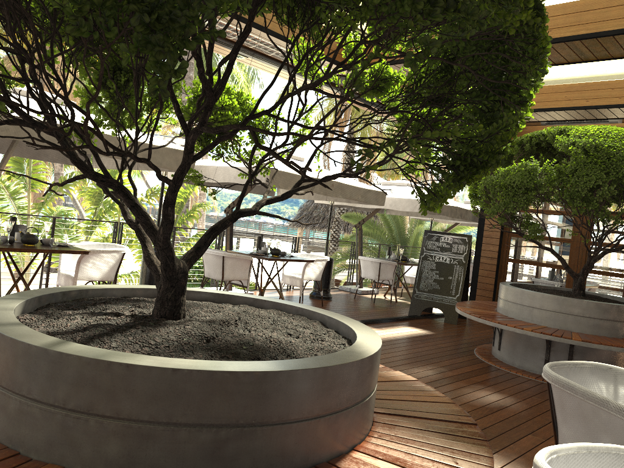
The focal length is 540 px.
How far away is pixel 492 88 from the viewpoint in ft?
6.89

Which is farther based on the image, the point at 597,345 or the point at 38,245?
the point at 38,245

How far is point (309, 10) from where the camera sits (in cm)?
268

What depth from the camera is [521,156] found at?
6296 millimetres

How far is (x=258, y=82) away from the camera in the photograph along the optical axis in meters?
26.4

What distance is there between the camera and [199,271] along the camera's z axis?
1419 cm

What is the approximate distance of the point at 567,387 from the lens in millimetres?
2278

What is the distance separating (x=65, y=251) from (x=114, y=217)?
669cm

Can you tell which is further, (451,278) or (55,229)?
(55,229)

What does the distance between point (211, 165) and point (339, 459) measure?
5.59 metres

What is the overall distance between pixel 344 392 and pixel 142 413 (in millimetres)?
672

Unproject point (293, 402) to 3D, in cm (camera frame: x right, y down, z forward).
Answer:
(-6, 56, 169)

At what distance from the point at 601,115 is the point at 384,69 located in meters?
4.59

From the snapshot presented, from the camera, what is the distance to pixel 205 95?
194 centimetres

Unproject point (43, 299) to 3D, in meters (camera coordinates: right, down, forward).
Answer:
(-1.20, 0.34, 2.42)

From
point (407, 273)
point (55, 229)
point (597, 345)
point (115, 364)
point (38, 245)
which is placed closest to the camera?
point (115, 364)

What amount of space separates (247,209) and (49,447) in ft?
4.29

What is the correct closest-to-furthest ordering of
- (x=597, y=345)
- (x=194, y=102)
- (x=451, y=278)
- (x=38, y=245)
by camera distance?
(x=194, y=102), (x=597, y=345), (x=38, y=245), (x=451, y=278)

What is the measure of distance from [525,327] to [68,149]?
493 cm

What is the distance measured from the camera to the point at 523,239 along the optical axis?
9427 mm

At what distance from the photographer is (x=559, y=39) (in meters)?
4.31

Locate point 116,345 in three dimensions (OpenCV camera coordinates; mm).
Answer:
(-657, 411, 1819)

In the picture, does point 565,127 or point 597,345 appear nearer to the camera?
point 597,345
